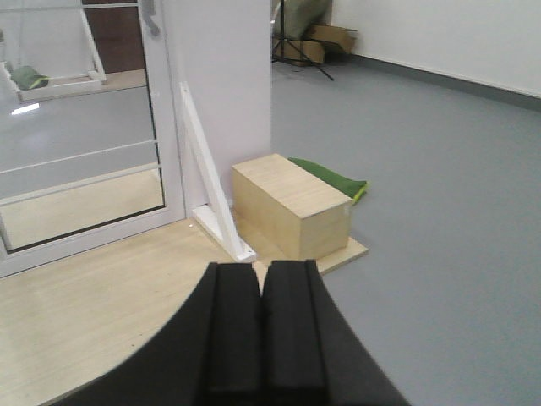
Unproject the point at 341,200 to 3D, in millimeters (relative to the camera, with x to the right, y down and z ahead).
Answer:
(291, 55, 1518)

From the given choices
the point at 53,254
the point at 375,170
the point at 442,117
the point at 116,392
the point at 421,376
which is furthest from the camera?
the point at 442,117

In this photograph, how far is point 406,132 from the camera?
8.921 ft

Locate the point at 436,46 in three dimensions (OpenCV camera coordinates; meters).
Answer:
(1.494, -1.189, 3.606)

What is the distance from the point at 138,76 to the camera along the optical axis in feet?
4.834

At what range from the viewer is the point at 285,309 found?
0.330ft

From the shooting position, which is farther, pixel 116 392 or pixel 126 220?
pixel 126 220

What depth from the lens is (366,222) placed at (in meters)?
1.799

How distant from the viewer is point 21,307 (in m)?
1.328

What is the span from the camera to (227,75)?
164.3cm

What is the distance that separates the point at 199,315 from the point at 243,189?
5.354 feet

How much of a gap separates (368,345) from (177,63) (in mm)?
1130

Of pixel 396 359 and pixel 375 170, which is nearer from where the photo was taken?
pixel 396 359

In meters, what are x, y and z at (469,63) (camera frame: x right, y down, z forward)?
(1.679, -0.980, 3.411)

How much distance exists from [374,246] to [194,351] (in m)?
1.643

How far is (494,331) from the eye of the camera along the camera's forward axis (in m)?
1.278

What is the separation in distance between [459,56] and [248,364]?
3904mm

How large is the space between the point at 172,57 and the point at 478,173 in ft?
5.462

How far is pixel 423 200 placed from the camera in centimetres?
196.3

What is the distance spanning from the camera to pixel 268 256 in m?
1.551

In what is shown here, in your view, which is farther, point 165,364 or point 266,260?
point 266,260

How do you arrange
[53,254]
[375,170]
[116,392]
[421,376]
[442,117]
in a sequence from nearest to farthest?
1. [116,392]
2. [421,376]
3. [53,254]
4. [375,170]
5. [442,117]

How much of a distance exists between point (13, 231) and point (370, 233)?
1.330 m
